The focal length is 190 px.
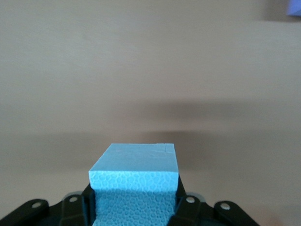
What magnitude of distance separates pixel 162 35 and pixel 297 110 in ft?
0.836

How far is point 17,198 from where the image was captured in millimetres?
329

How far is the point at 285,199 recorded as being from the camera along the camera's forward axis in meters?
0.342

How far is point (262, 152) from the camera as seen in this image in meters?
0.323

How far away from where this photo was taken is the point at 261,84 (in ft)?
0.979

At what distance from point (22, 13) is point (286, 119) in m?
0.442

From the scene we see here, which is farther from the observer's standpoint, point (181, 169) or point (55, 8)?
point (181, 169)

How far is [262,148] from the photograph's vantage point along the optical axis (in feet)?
1.053

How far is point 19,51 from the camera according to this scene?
279 mm

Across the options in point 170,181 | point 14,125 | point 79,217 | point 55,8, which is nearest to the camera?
point 79,217

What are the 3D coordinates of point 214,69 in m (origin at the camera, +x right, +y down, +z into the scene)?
(0.099, -0.067, 0.292)

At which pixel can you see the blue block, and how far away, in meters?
(136,183), 0.123 meters

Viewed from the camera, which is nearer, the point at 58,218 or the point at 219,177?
the point at 58,218

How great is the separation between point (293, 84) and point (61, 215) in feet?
1.174

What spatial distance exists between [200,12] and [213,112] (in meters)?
0.153

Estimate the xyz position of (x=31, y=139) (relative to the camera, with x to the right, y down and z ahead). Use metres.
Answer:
(-0.195, 0.044, 0.308)

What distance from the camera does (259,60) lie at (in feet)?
0.954

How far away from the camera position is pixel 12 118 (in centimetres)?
30.0
